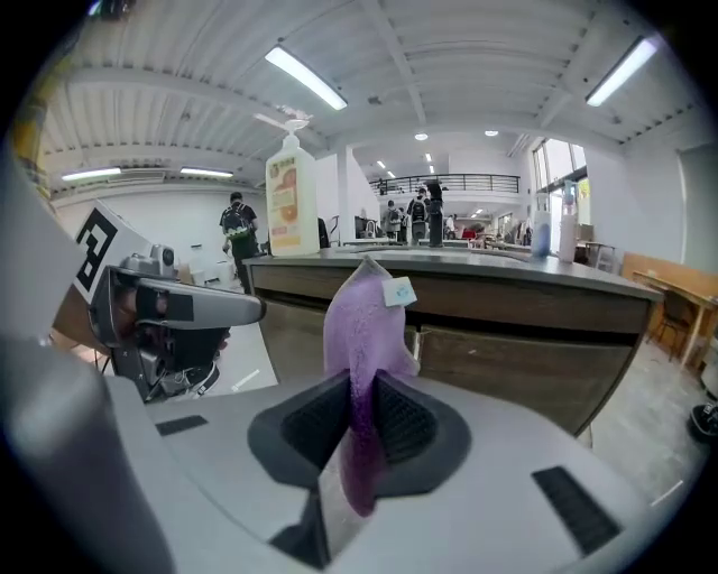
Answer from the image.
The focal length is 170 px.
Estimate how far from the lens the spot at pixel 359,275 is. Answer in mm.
About 121 millimetres from the camera.
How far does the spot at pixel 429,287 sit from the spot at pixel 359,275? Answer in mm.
approx 113 millimetres
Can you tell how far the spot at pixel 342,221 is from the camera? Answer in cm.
Somewhere near 315.4 centimetres.
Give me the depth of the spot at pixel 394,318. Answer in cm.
Close to 11.2 centimetres.
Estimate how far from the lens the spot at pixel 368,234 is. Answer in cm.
I'd estimate 348.5 centimetres.
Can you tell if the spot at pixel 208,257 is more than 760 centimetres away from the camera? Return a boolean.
False
